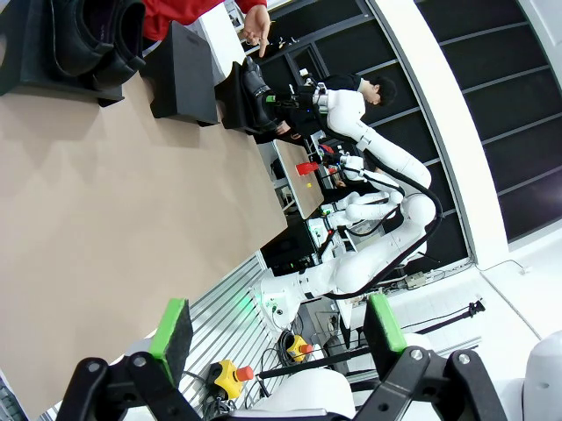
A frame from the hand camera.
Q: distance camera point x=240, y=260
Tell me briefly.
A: The depth of point x=240, y=260 is 82.5 centimetres.
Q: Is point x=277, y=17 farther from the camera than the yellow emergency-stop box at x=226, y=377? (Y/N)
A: Y.
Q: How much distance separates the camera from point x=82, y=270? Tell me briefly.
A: Point x=82, y=270 lies at roughly 37.1 centimetres from the camera.
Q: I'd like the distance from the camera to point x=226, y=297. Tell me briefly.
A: The depth of point x=226, y=297 is 94.5 centimetres.
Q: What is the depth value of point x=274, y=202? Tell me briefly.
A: Seen from the camera, point x=274, y=202 lies at a depth of 128.2 centimetres.
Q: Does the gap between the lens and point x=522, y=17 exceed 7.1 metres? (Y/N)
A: N.
